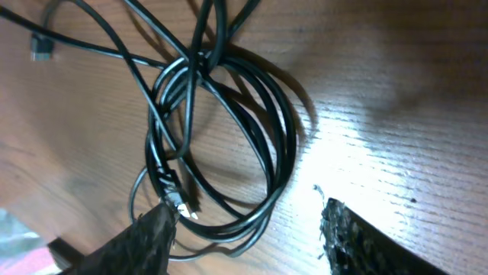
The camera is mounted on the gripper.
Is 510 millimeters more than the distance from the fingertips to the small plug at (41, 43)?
Yes.
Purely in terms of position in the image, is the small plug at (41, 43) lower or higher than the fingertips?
Higher.
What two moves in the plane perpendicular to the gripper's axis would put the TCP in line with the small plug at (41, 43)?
Left 178 millimeters and up 56 millimeters.
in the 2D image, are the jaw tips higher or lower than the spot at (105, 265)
Higher.
